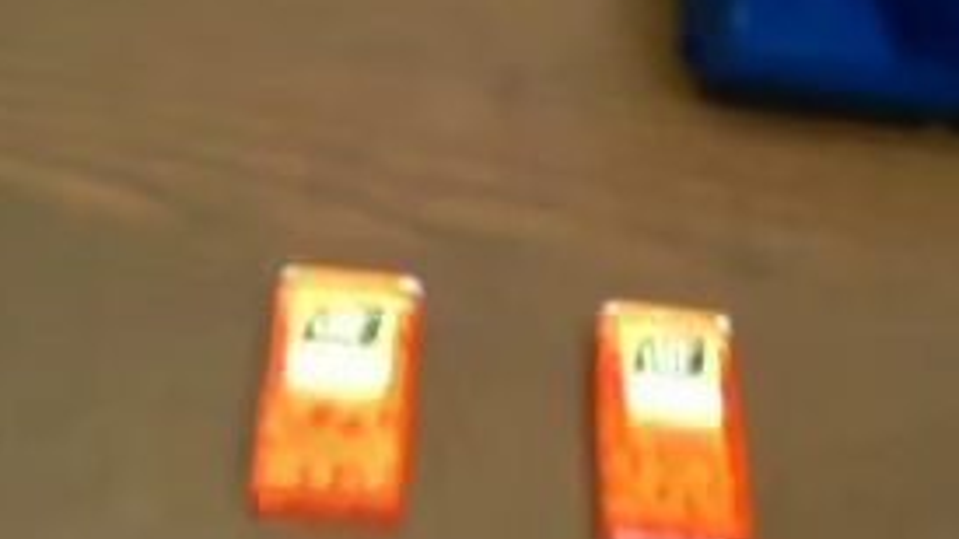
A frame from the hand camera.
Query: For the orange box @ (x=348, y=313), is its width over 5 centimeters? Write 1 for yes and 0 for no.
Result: 0
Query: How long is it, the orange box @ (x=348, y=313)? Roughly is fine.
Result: Roughly 7 centimeters
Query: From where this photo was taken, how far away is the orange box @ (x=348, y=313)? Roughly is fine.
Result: Roughly 30 centimeters
